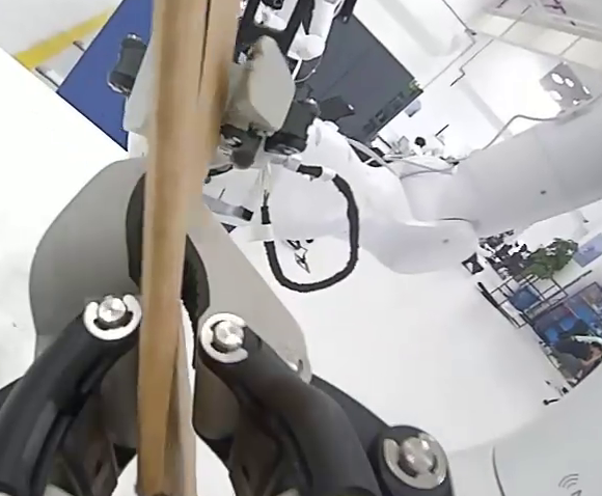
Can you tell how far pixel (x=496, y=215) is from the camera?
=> ~48.6cm
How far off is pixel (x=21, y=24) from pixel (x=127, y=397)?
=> ~292.7cm
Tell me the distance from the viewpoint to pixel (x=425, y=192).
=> ~48.2cm
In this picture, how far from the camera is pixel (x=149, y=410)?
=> ~8.8cm
